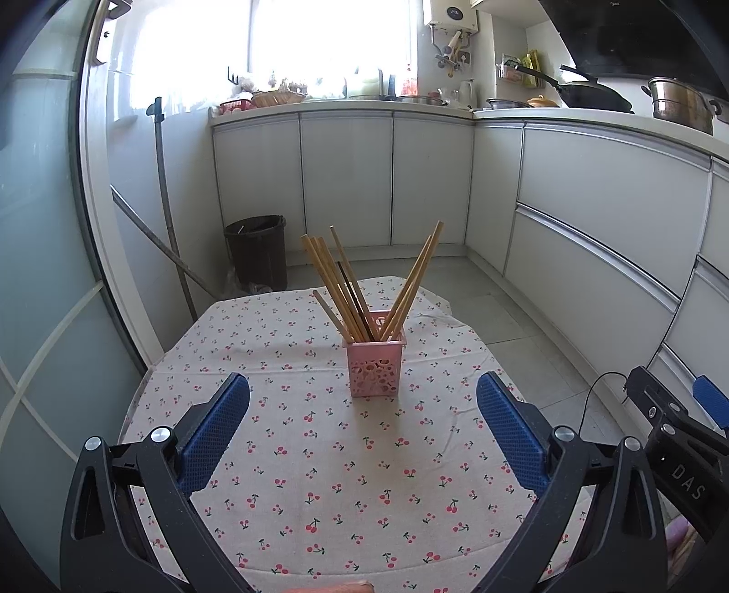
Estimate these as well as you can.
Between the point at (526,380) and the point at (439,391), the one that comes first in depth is the point at (439,391).
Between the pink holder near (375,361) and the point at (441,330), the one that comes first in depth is the pink holder near (375,361).
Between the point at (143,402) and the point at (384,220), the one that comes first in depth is the point at (143,402).
